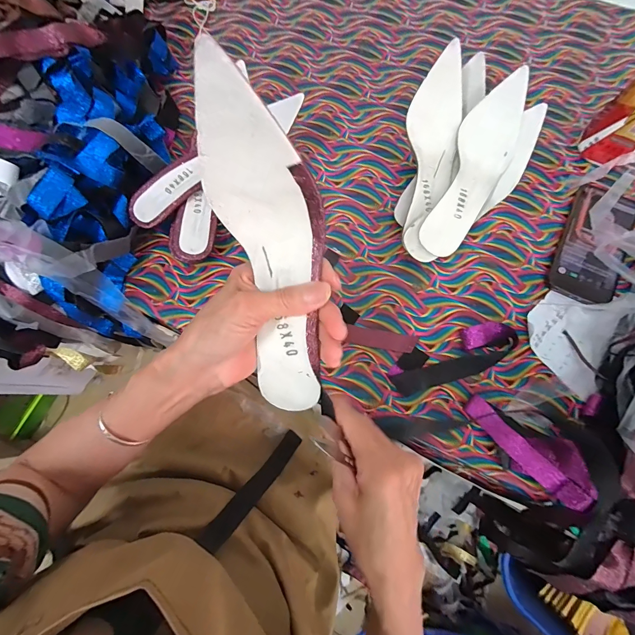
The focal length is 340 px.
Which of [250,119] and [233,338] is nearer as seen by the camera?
[250,119]

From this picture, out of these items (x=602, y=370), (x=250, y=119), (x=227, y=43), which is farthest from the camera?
(x=227, y=43)

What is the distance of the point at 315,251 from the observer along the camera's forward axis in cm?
24.4

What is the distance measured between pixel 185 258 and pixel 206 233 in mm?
42

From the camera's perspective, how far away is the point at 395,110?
51.1cm

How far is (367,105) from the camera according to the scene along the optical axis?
0.516m

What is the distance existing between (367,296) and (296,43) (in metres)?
0.455

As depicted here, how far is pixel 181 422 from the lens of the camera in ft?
1.612

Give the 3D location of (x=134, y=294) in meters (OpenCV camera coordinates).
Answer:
(-0.245, -0.031, 0.436)

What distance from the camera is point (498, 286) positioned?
1.444 feet

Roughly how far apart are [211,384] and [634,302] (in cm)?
47.3

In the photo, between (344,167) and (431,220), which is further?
(344,167)

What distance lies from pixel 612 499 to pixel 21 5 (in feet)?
2.987

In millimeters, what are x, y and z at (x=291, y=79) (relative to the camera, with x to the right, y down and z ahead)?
(-43, -382, 529)

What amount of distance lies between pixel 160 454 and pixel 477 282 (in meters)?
0.496

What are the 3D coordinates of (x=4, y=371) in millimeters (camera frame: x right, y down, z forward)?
(-754, 129, 772)

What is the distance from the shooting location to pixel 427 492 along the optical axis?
38.93 inches

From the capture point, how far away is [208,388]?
25.4 centimetres

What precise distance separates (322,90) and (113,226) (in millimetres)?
378

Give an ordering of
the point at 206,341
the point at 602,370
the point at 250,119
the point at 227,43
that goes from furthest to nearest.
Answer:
1. the point at 227,43
2. the point at 602,370
3. the point at 206,341
4. the point at 250,119

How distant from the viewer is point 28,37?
39.8 cm

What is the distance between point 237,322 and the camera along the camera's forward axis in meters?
0.228

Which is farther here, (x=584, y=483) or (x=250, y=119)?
(x=584, y=483)
